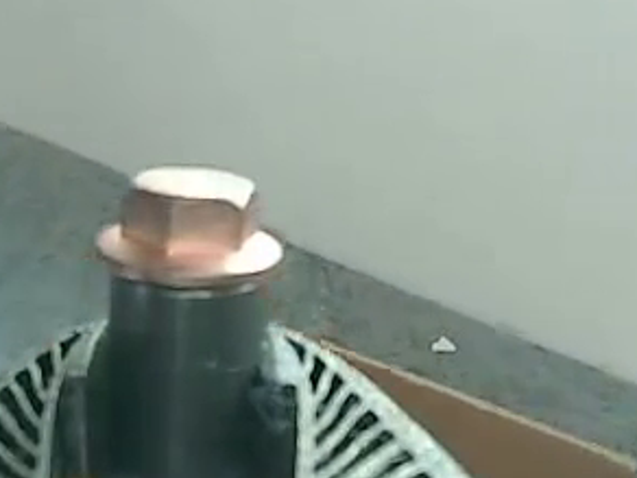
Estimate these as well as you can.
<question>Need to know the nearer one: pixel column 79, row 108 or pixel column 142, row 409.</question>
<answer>Pixel column 142, row 409</answer>
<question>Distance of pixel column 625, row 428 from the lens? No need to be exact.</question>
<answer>~411 mm</answer>
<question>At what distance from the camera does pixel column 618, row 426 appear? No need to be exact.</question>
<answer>~410 mm</answer>
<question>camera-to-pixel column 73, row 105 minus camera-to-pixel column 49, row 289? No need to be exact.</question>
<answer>~101 mm</answer>
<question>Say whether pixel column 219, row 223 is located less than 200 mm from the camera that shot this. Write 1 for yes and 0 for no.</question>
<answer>1</answer>
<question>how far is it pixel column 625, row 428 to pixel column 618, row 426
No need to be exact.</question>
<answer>~3 mm</answer>
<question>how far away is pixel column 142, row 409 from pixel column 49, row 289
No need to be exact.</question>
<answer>~334 mm</answer>
